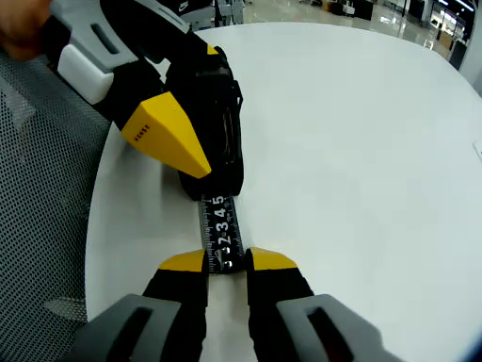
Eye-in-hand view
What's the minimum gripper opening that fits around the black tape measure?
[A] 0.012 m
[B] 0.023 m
B
